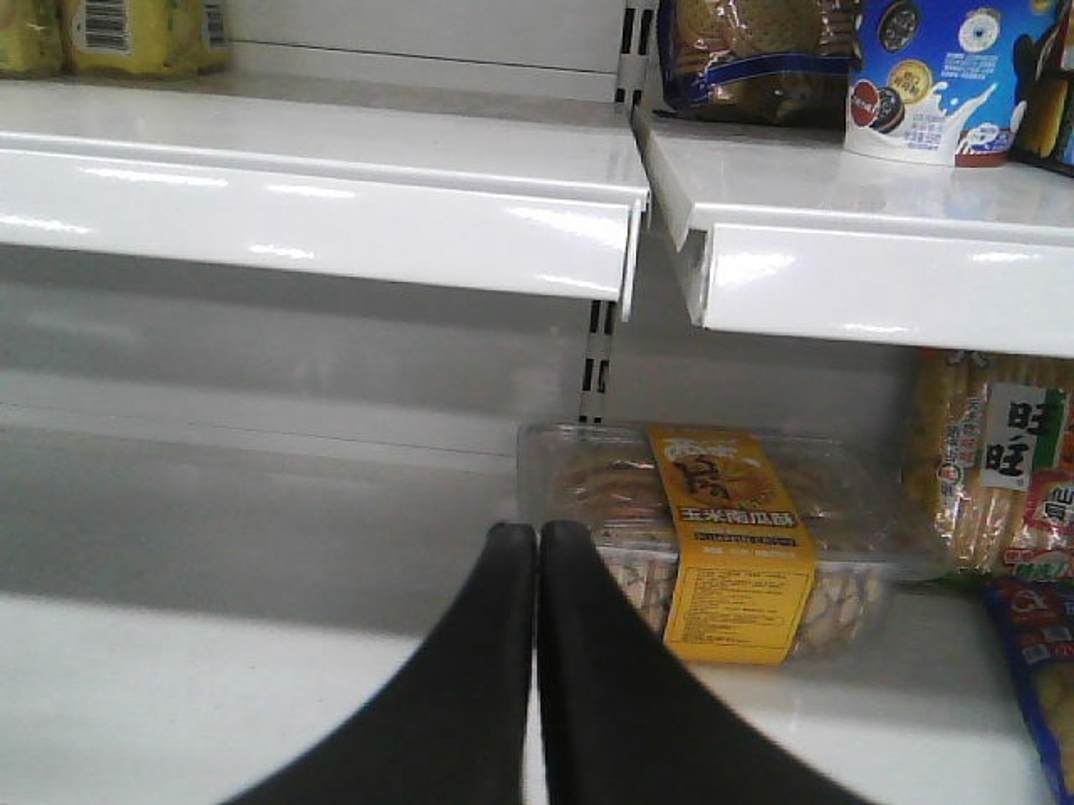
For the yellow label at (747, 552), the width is 7 cm.
